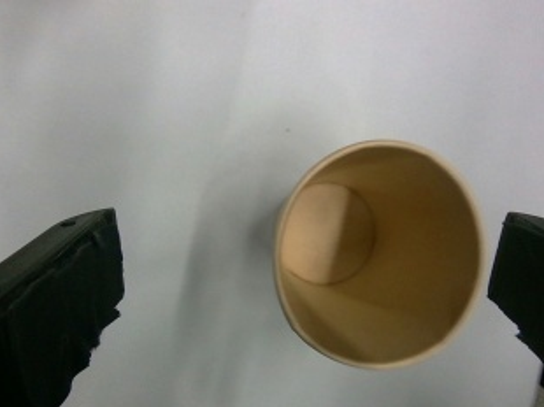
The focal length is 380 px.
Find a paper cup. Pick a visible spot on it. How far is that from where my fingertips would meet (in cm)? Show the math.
Where the fingertips would meet: pixel (302, 236), depth ≈ 11.4 cm
Paper cup: pixel (379, 237), depth ≈ 19.6 cm
Forward = object depth - fingertip depth = 19.6 - 11.4 = 8.2 cm
Right of the fingertips ≈ 4.7 cm
Down from the fingertips ≈ 0.6 cm
Distance = sqrt(forward^2 + right^2 + down^2) = sqrt(8.2^2 + 4.7^2 + 0.6^2) = 9.5 cm
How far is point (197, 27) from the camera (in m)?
0.191
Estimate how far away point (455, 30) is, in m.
0.207
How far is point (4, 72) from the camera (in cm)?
18.1
